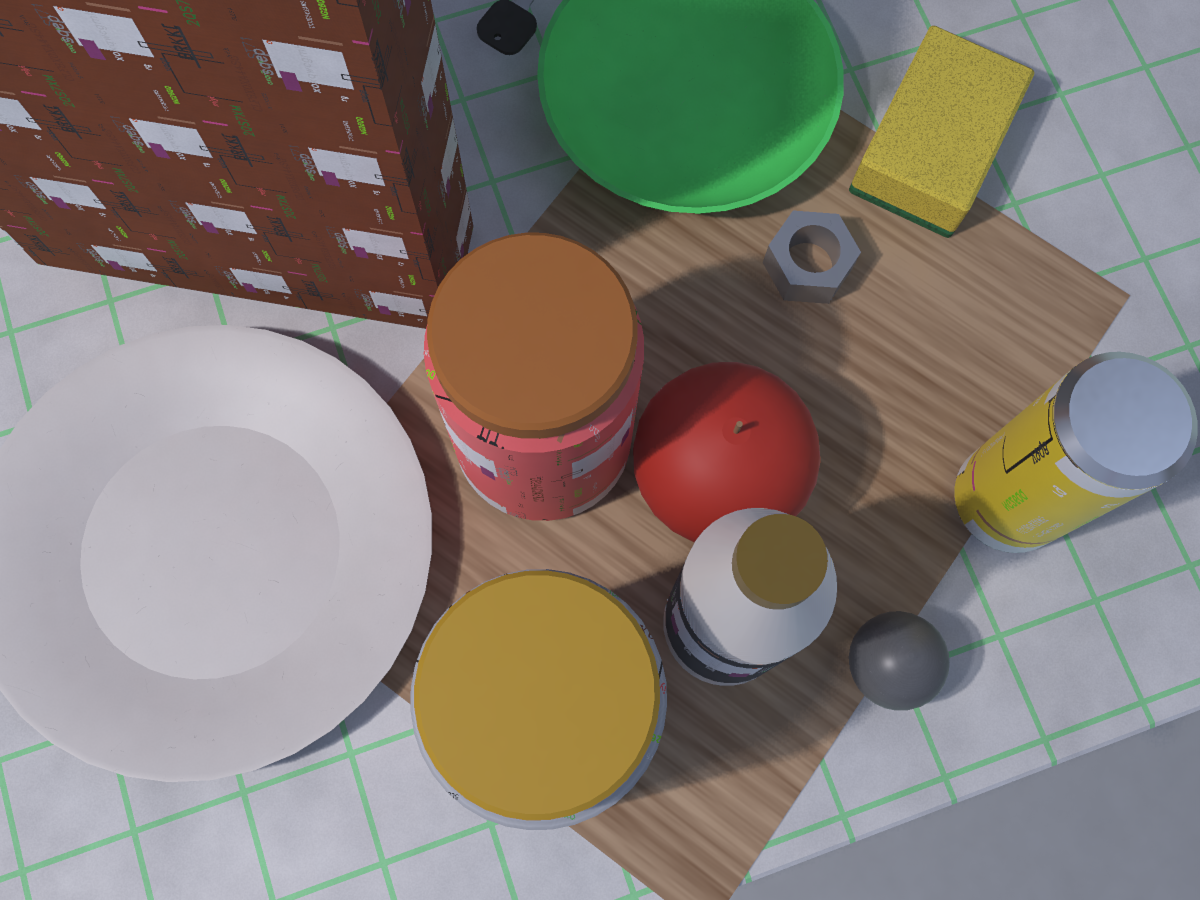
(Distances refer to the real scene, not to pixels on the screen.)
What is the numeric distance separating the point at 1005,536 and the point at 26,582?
1.431 feet

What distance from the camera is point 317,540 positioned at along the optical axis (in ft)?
1.853

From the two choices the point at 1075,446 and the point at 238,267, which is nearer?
the point at 1075,446

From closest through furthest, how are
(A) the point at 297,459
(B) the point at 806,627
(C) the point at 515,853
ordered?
(B) the point at 806,627
(C) the point at 515,853
(A) the point at 297,459

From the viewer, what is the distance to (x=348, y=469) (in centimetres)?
56.9

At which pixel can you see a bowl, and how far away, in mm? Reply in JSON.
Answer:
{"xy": [691, 96], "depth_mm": 629}

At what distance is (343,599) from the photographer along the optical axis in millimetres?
555

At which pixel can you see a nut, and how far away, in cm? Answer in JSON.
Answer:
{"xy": [819, 235], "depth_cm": 60.2}

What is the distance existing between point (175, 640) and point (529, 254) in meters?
0.249

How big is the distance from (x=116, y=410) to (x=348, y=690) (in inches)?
6.79

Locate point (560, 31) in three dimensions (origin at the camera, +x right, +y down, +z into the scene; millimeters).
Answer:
(-20, -208, 611)

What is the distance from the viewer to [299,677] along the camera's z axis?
542 millimetres

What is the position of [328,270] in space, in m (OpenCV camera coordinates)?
(-0.120, -0.079, 0.544)

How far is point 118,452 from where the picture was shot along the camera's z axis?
572mm

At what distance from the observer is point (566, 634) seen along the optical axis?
40.8cm

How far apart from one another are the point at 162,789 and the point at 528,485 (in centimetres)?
21.4

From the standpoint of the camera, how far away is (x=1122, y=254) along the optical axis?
61.5 centimetres

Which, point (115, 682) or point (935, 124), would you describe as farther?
point (935, 124)

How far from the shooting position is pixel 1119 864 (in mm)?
1378
